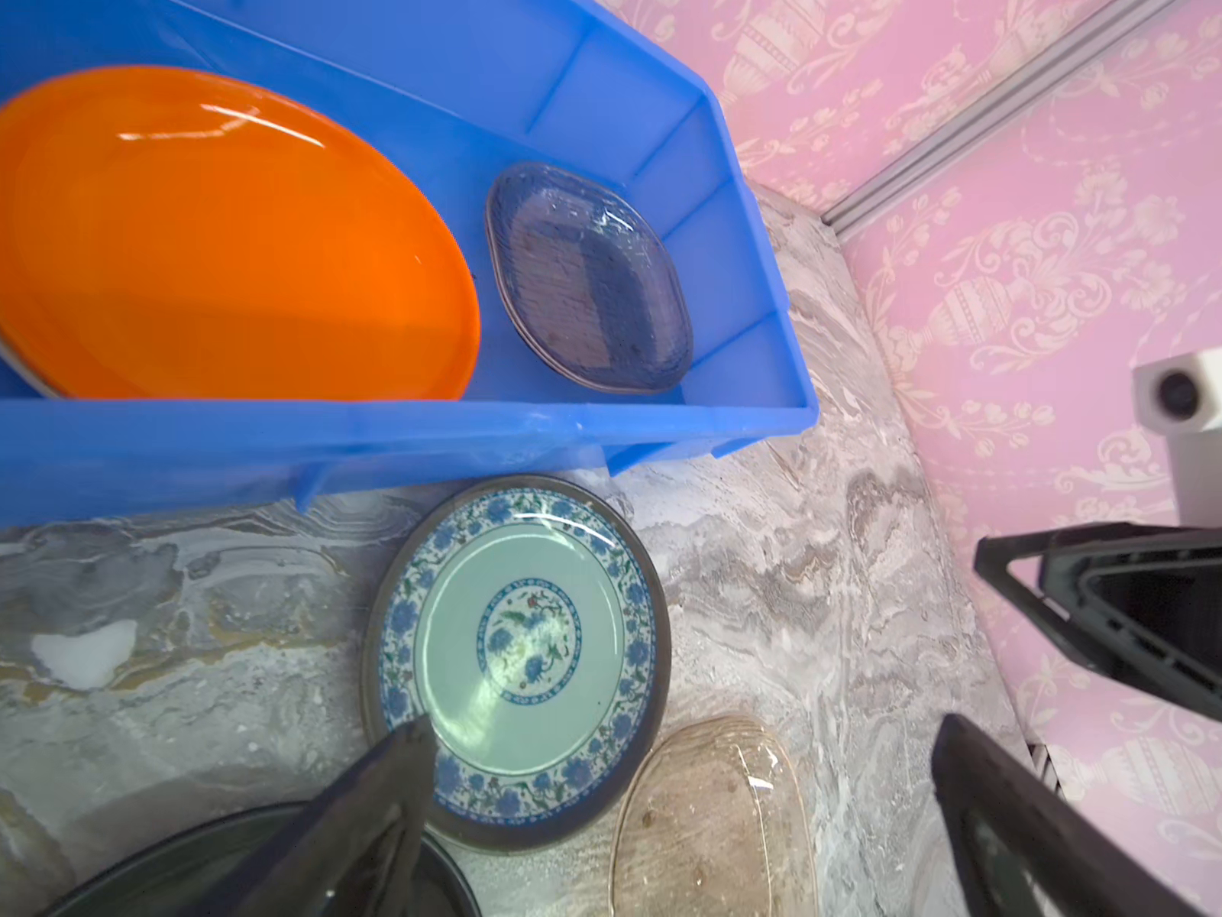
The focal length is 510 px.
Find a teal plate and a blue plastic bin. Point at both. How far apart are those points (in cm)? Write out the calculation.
Teal plate: at (518, 625), depth ≈ 24.6 cm
Blue plastic bin: at (473, 87), depth ≈ 30.1 cm
Gap in the image plane ≈ 28.1 cm
Depth gap = 30.1 − 24.6 = 5.5 cm
Distance = √(gap in the image plane² + depth gap²) = √(28.1² + 5.5²) = 28.6 cm
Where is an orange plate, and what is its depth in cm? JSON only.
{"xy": [198, 246], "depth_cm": 19.1}
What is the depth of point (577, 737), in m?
0.248
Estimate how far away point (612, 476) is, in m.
0.299
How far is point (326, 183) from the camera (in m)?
0.226
